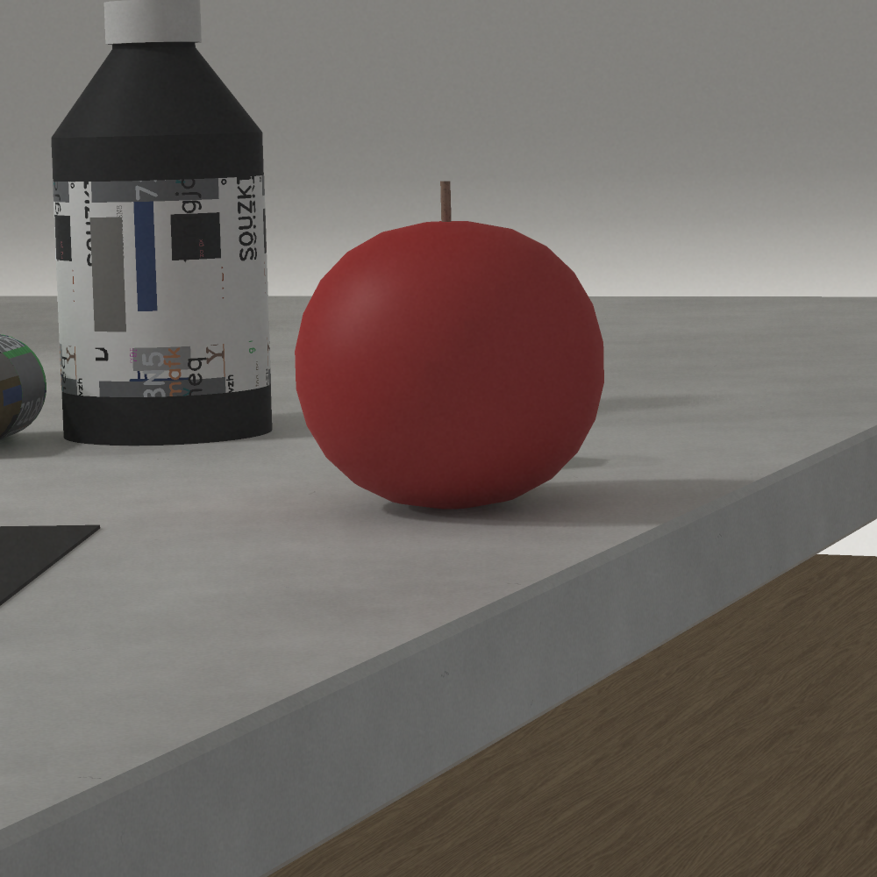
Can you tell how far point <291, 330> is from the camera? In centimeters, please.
roughly 132.1 centimeters
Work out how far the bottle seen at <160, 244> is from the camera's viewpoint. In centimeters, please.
roughly 86.2 centimeters
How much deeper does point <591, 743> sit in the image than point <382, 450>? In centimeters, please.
roughly 294.4 centimeters
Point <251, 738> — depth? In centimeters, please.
roughly 47.2 centimeters
